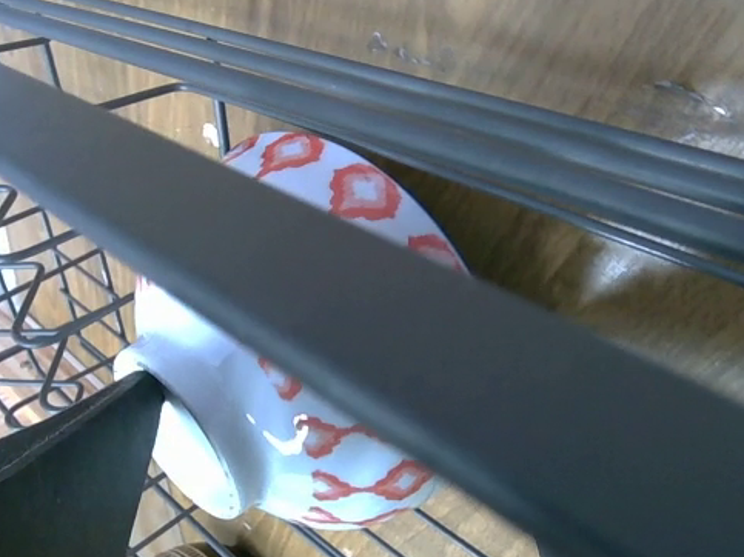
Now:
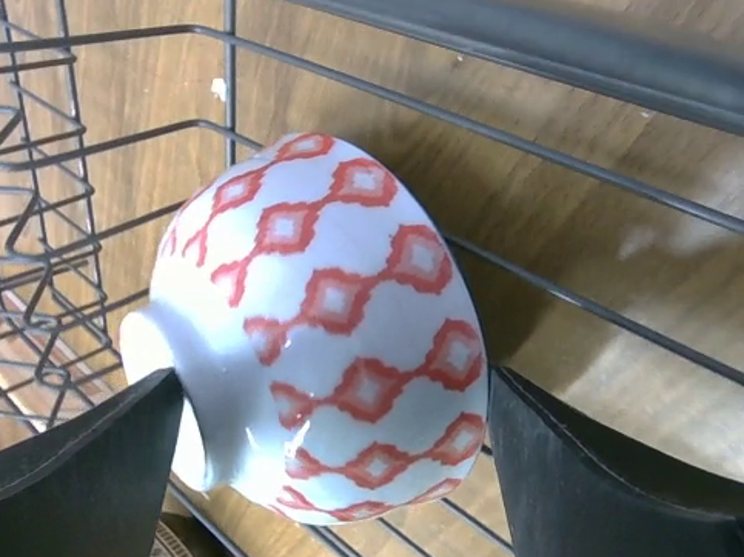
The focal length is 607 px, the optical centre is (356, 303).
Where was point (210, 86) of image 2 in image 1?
[201, 132]
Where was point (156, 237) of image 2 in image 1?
hidden
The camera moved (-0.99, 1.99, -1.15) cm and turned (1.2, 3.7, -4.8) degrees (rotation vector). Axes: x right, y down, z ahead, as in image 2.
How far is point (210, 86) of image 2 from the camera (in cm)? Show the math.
In image 1: (201, 132)
Lens distortion: small
Corrected for the turn = (201, 132) rotated by (-1.2, -3.7, 4.8) degrees = (174, 129)
Disparity in y = 129 − 86 = 43 px
Pixels from centre = 129 − 303 = -174 px
Depth = (focal length × move down − pixels from centre × move ahead) ÷ disparity = (607 × 1.99 − (-174) × (-1.15)) ÷ 43 = (1207.93 − 200.1) ÷ 43 = 1007.83 ÷ 43 = 23.4 cm
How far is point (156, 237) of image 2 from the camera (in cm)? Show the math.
In image 1: hidden, so can't triangulate
Depth ≈ 30.8 cm
